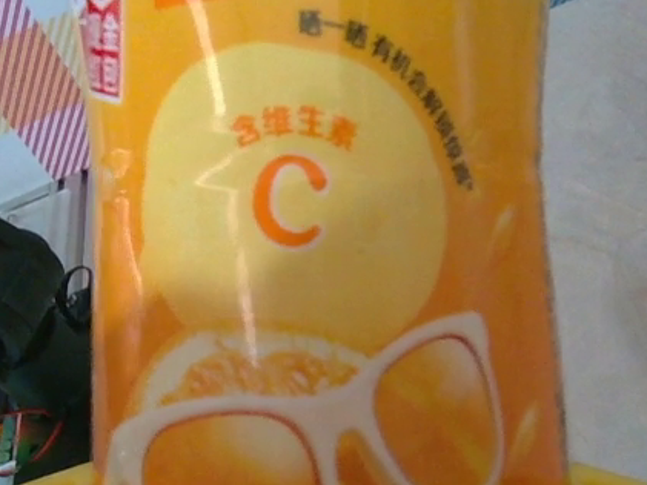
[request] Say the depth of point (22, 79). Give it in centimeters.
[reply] 61.3 cm
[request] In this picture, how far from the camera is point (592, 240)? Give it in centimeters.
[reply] 41.8 cm
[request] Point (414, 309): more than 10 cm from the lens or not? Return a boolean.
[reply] False
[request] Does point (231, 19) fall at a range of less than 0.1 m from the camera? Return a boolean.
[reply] True
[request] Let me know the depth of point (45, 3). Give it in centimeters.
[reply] 57.5 cm
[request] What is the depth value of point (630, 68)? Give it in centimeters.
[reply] 53.8 cm
